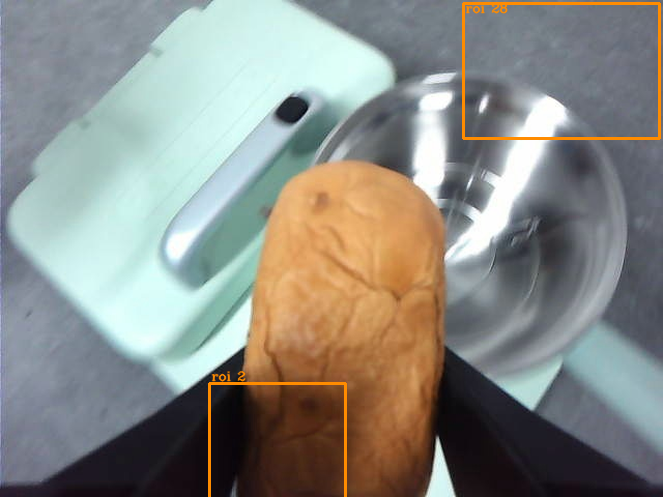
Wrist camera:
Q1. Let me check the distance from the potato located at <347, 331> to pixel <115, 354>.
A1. 13.2 in

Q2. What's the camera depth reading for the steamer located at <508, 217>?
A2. 10.2 in

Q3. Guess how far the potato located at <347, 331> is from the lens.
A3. 3.8 in

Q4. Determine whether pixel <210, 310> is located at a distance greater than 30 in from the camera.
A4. no

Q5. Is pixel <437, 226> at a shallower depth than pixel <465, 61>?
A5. yes

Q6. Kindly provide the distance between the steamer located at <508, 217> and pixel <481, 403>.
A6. 7.5 in

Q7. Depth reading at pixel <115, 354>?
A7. 14.7 in

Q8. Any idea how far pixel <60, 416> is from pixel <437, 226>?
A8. 14.6 in

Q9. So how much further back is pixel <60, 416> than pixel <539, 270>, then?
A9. 4.7 in

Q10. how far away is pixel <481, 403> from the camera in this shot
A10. 3.4 in

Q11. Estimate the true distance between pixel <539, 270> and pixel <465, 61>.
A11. 10.2 in

